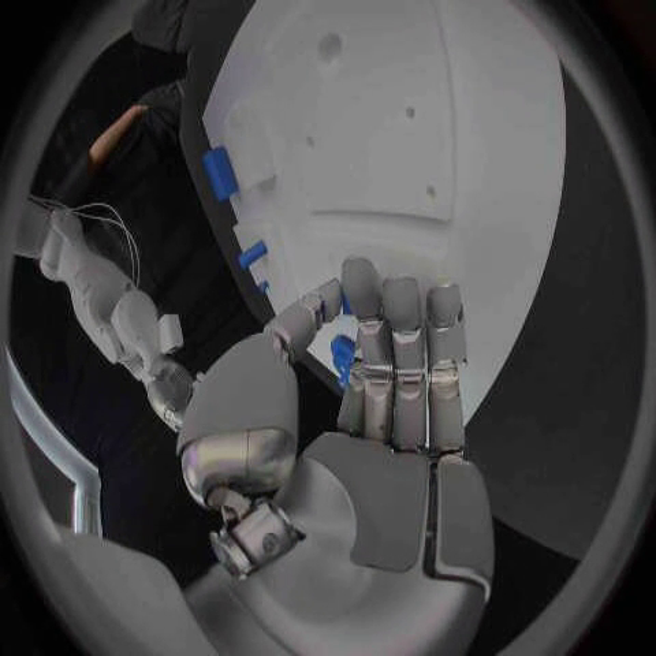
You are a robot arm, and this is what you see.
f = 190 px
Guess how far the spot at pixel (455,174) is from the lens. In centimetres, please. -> Roughly 6.3 centimetres.
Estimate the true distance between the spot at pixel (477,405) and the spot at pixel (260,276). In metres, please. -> About 0.324 metres.
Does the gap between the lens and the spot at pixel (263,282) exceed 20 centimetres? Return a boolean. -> true
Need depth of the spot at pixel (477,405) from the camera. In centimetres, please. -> The camera is 12.7 centimetres from the spot at pixel (477,405).
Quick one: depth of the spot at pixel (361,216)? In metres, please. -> Depth: 0.111 metres.
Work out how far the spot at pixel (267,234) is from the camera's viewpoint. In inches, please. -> The spot at pixel (267,234) sits about 8.0 inches away.
